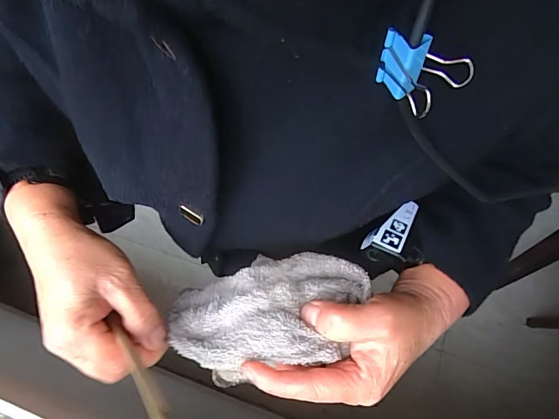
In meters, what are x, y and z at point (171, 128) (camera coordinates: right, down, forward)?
(-0.062, -0.046, 0.231)

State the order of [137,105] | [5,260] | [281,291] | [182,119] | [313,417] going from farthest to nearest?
[5,260] > [313,417] > [281,291] > [137,105] > [182,119]

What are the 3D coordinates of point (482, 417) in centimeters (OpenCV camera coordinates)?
(60.3, 61.7, 119.8)

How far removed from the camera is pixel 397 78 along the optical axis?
16.9 centimetres

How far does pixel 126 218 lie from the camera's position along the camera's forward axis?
0.351m

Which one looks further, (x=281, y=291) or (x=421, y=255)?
(x=421, y=255)

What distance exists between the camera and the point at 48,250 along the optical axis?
269mm

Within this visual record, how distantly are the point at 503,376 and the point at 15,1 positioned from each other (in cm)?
144.6

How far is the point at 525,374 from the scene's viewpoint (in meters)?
1.201

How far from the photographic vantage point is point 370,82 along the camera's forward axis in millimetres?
184

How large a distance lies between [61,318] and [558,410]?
1324 millimetres

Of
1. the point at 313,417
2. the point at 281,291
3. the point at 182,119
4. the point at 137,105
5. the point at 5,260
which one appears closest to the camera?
the point at 182,119

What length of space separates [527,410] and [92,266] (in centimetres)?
132.5

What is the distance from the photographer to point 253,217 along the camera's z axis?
0.270 m

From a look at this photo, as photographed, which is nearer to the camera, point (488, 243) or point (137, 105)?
point (137, 105)

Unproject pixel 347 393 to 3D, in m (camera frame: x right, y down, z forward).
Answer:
(0.041, 0.111, 0.244)

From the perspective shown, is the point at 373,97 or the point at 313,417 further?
the point at 313,417

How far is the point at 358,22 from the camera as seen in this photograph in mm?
165

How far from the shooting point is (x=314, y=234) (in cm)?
28.1

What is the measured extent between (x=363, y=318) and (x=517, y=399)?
4.056 ft

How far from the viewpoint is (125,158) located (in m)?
0.258

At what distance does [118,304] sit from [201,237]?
7.2 cm

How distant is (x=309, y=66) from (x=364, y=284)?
0.164 meters
